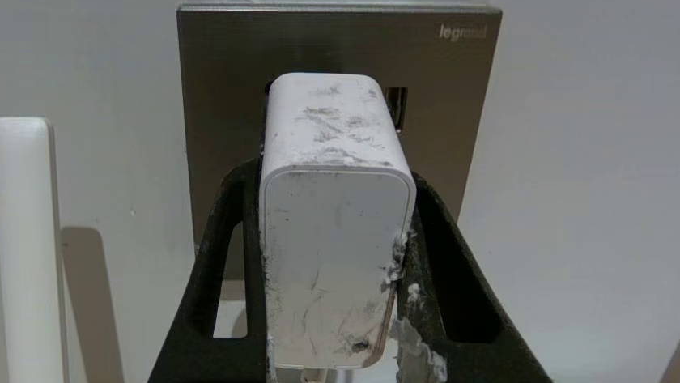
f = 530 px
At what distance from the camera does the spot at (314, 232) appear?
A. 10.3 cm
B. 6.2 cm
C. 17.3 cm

A

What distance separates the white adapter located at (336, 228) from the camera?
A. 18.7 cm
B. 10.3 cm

B

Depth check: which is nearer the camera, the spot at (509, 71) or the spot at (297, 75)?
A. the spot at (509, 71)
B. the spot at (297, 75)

B

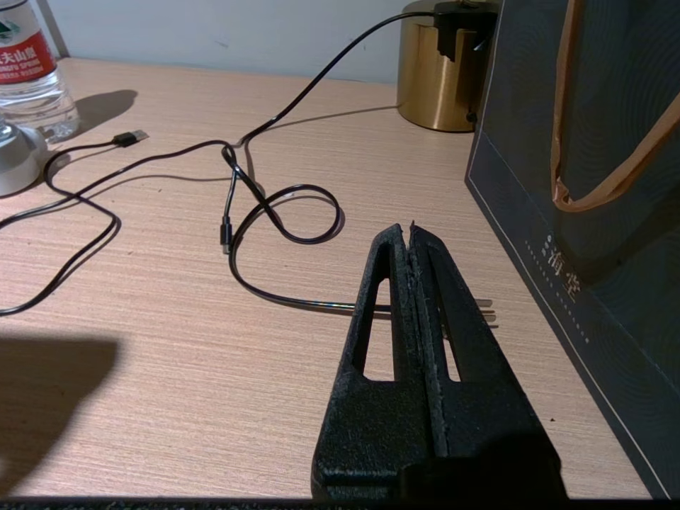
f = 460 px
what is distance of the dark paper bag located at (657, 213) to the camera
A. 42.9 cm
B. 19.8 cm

B

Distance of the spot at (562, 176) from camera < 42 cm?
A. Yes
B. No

A

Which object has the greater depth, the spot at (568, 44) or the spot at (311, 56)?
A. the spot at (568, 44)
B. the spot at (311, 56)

B

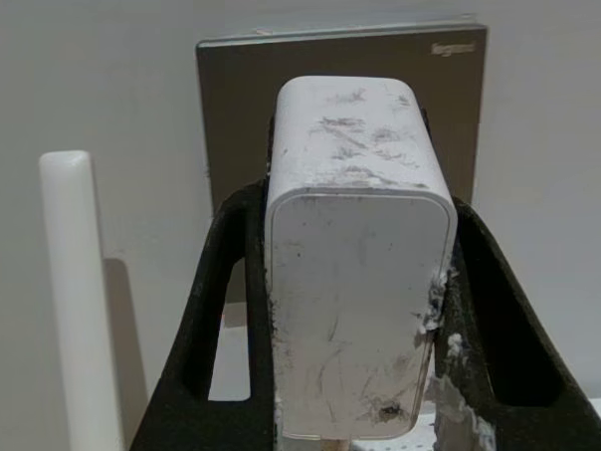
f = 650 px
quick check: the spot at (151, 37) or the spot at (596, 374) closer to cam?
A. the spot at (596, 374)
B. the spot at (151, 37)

B

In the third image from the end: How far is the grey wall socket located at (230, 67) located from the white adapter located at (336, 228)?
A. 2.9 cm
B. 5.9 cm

B

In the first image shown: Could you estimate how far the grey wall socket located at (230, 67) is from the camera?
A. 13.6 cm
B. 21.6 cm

A

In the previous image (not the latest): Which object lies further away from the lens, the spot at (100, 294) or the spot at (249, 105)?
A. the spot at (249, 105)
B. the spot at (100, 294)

A

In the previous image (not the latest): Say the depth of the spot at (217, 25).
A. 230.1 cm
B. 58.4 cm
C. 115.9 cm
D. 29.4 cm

B

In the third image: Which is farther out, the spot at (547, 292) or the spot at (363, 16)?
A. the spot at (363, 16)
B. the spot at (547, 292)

B

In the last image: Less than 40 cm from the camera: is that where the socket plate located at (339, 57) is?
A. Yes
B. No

A

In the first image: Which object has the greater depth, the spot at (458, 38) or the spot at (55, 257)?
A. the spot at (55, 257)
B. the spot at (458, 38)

B

